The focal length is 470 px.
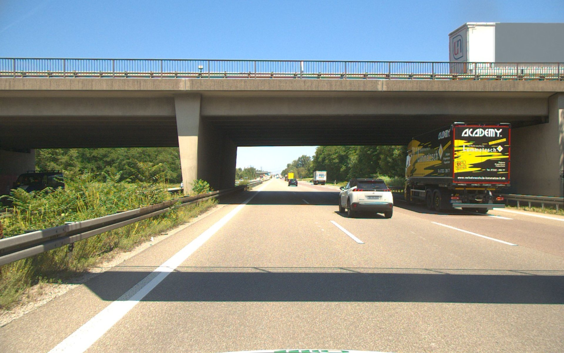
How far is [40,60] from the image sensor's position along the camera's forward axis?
24.5m

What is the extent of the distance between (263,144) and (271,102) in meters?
25.1

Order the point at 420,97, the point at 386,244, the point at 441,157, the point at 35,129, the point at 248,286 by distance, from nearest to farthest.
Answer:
the point at 248,286, the point at 386,244, the point at 441,157, the point at 420,97, the point at 35,129

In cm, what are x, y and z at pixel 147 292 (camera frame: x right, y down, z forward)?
(-188, 152, 638)

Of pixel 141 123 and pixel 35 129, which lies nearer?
pixel 141 123

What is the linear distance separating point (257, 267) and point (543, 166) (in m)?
26.3

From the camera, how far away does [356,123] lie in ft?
108

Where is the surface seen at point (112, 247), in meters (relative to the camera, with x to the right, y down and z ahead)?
(-3.63, 1.47, 9.89)

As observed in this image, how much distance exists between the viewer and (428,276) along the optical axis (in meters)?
7.56

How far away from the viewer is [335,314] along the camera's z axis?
5.41 metres

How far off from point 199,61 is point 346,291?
2085 cm

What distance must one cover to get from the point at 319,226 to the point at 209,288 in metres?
8.86

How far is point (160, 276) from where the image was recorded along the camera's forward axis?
24.1 ft

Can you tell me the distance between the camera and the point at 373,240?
11.9 m

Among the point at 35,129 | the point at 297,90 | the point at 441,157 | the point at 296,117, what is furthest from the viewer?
the point at 35,129

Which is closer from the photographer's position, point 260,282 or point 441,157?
point 260,282

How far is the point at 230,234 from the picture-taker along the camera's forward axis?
41.4 ft

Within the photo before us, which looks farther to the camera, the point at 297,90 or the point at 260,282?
the point at 297,90

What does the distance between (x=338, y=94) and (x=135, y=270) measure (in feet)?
67.8

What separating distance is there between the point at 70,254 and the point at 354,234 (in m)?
7.57

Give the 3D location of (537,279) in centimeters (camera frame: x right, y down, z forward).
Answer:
(399, 159, 753)

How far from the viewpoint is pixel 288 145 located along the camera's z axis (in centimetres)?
5204

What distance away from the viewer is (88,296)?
6.12 metres
